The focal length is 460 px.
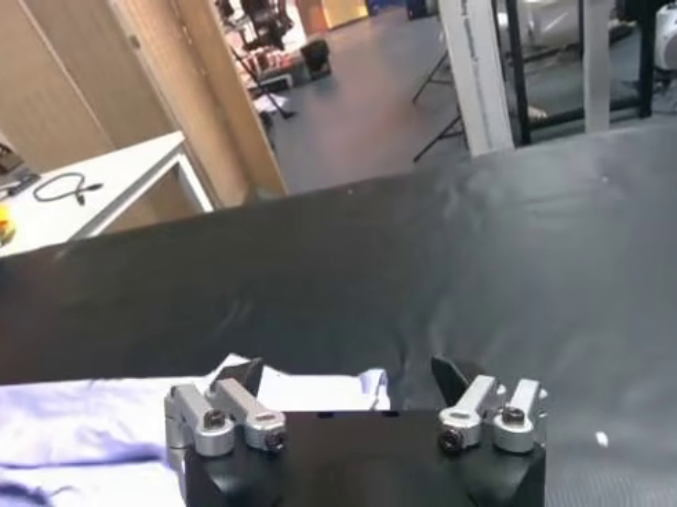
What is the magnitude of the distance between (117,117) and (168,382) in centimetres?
216.3

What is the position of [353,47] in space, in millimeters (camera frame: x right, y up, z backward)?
(192, 2658, -5884)

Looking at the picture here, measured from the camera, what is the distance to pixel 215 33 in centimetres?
214.0

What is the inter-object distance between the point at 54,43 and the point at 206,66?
0.687 metres

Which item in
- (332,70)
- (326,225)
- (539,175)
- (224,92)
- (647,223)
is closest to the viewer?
(647,223)

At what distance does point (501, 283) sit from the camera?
37.7 centimetres

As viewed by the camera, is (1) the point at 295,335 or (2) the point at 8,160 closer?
(1) the point at 295,335

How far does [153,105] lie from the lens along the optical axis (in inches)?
80.75

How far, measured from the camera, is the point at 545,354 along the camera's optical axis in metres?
0.308

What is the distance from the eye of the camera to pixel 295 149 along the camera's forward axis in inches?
137.77

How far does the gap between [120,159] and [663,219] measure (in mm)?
1312

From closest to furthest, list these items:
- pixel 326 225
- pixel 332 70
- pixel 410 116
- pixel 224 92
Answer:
pixel 326 225
pixel 224 92
pixel 410 116
pixel 332 70

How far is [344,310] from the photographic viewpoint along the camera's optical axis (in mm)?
414

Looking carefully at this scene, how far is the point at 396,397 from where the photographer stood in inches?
12.53

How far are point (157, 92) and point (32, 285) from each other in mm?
1524

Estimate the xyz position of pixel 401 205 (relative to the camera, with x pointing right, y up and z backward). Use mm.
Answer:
(73, 55, -530)

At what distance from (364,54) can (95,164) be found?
4585 mm

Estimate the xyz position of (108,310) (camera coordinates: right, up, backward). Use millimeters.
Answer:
(-291, -72, -562)

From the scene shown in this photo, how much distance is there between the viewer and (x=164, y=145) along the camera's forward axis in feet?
4.181

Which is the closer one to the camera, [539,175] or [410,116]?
[539,175]

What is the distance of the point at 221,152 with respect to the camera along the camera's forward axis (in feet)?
7.985

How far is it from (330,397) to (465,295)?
0.140 metres

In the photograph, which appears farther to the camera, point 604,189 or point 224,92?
point 224,92
